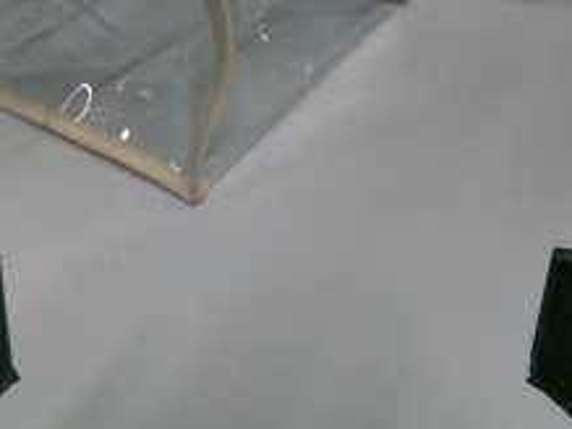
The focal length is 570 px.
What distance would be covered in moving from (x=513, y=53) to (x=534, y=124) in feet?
0.235

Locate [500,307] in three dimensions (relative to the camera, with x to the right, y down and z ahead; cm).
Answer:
(9.1, 4.0, 25.4)

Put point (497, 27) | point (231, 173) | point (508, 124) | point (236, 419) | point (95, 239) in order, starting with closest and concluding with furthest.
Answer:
point (236, 419), point (95, 239), point (231, 173), point (508, 124), point (497, 27)

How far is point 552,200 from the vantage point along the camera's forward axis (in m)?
0.299

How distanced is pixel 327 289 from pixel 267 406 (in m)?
0.062

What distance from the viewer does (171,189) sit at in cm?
29.1

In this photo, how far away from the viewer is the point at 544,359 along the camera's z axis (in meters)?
0.089

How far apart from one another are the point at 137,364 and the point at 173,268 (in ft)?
0.167

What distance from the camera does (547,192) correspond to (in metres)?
0.302

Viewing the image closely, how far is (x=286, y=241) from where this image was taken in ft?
0.896

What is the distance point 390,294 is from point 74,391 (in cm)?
14.0

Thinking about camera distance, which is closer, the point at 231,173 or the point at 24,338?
the point at 24,338

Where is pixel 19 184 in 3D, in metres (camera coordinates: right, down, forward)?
(-0.143, -0.016, 0.291)

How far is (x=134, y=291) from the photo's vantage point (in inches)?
9.81

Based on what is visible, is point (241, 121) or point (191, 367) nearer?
point (191, 367)

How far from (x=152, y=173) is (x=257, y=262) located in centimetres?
7.9

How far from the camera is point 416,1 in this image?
42.8 centimetres

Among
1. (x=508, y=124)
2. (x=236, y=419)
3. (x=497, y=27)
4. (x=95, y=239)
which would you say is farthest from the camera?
(x=497, y=27)

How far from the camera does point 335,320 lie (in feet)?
0.803

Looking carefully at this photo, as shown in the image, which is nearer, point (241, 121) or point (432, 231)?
point (432, 231)

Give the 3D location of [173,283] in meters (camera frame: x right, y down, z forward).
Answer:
(-0.051, 0.032, 0.253)

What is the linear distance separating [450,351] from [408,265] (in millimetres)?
45

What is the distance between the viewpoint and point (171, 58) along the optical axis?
1.222 feet
